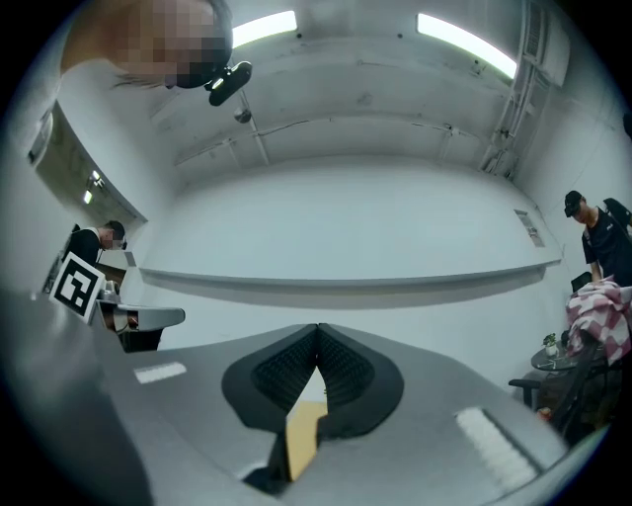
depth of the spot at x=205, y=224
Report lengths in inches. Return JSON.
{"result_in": 52.2}
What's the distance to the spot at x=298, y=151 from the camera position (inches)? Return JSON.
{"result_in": 65.9}
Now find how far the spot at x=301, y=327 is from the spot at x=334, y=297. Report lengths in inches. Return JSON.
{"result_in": 35.8}
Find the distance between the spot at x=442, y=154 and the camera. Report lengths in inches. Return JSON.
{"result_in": 54.2}
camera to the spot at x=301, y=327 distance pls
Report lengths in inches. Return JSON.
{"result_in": 3.9}
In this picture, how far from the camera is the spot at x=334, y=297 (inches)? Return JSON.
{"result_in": 37.9}
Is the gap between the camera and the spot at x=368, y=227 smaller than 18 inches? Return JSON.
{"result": false}
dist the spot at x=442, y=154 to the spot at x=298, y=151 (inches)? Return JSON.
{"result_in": 73.5}
